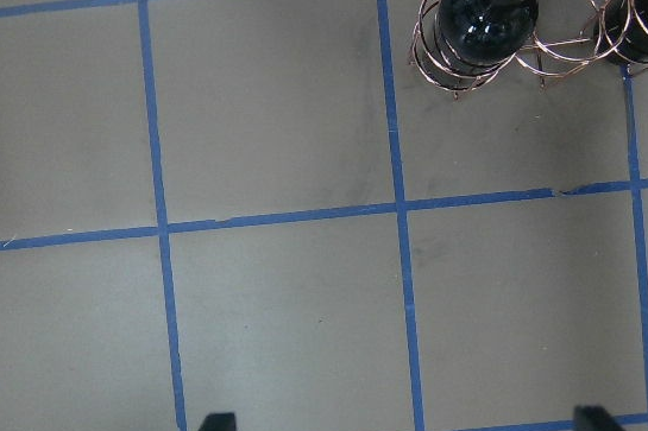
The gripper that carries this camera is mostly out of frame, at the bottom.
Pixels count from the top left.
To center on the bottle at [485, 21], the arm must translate right.
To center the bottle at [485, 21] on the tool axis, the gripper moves 7.3 centimetres right and 17.3 centimetres up.
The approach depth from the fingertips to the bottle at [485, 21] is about 23.2 centimetres.
